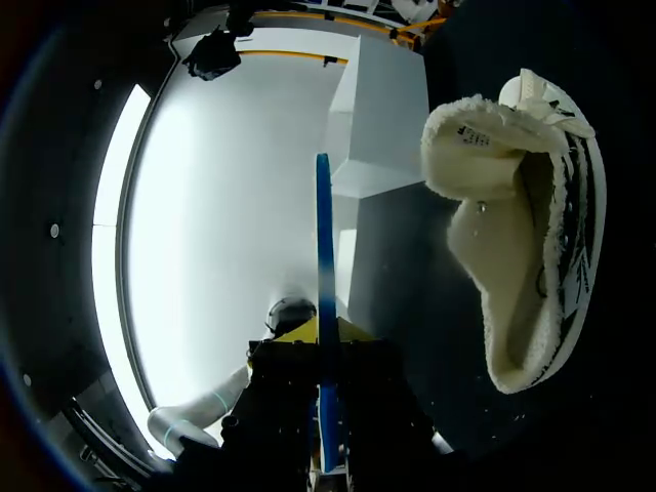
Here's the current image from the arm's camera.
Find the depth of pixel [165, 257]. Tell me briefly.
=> The distance from the camera to pixel [165, 257] is 138.6 centimeters.
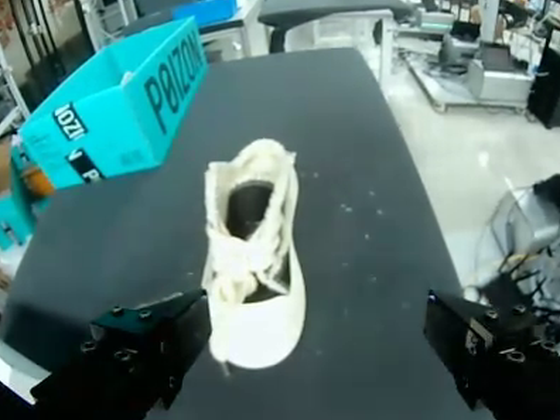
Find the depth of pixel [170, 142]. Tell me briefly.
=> The distance from the camera to pixel [170, 142] is 50.7 centimeters.
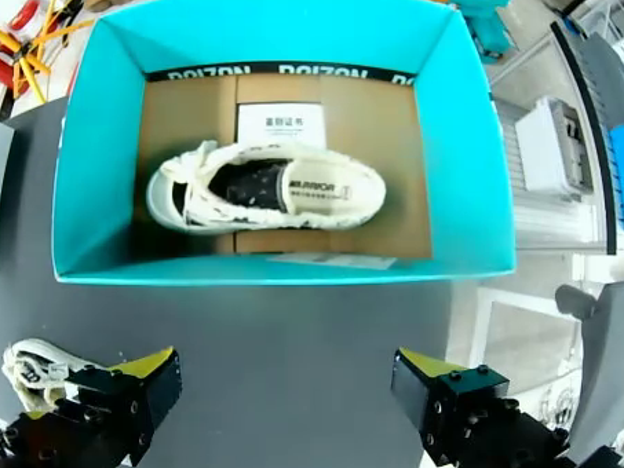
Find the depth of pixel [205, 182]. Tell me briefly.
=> The distance from the camera to pixel [205, 182] is 26.7 centimeters.
